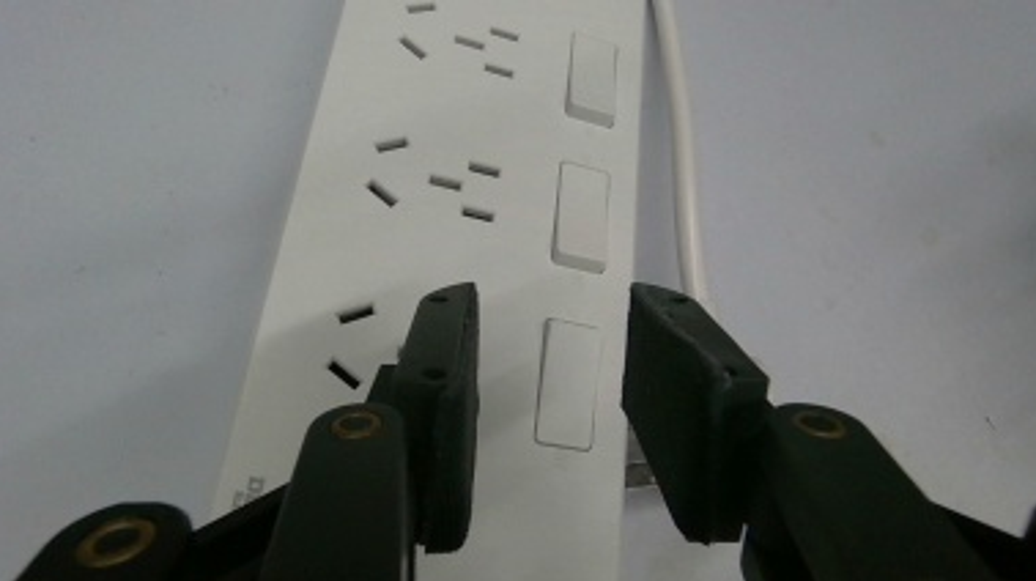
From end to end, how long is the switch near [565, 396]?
about 0.029 metres

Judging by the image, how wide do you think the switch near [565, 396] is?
about 0.013 metres

